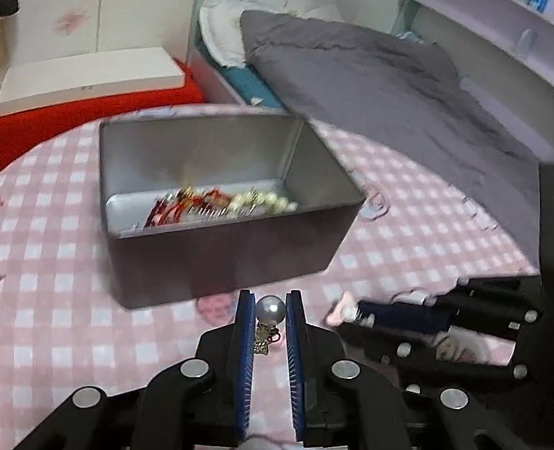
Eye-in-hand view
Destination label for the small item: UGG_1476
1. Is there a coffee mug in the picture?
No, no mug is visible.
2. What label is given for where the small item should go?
The small item should go to UGG_1476.
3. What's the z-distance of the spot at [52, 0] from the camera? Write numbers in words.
thirty-three inches
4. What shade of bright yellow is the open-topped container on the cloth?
It isn't yellow; it's dark greyish brown.
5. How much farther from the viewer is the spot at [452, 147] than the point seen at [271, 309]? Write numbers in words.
thirty inches
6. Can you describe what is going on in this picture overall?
A black gripper holds a small item with a shiny round bead above a pink and white checked cloth. Behind it is an open dark box with small colourful beaded pieces inside. A grey fabric surface and a red item with a white top are visible in the background.
